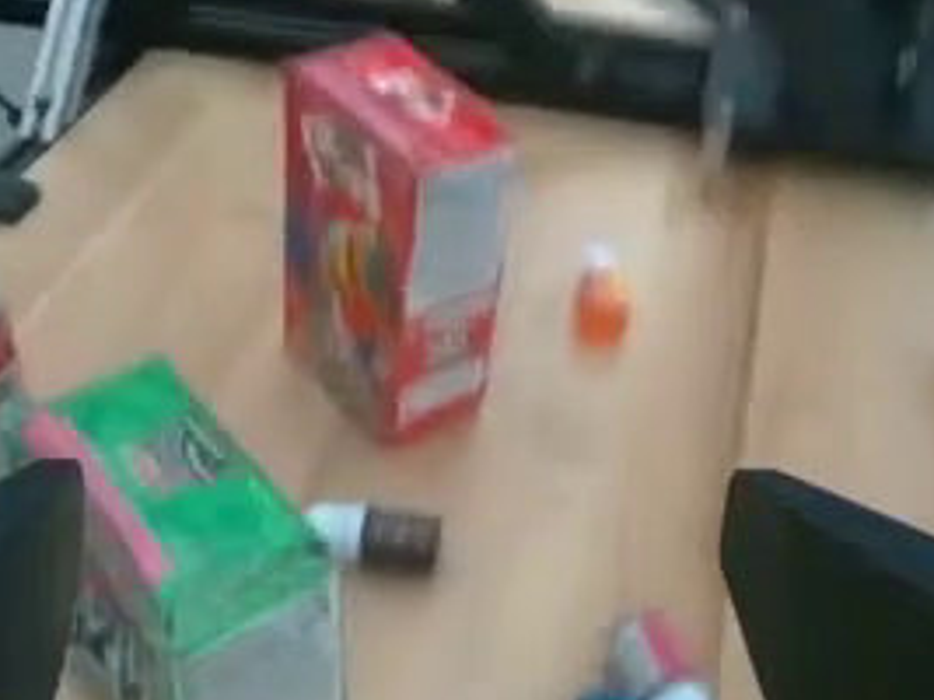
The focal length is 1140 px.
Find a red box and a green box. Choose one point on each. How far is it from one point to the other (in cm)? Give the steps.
Red box: at (400, 232), depth ~ 34.2 cm
Green box: at (225, 603), depth ~ 20.6 cm
Difference in the image plane ~ 8.7 cm
Depth difference = 34.2 - 20.6 = 13.6 cm
Straight-line distance = sqrt(difference in the image plane**2 + depth difference**2) = sqrt(8.7**2 + 13.6**2) = 16.1 cm
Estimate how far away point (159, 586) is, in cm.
20.3
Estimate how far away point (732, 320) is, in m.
0.45
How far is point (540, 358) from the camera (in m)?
0.44
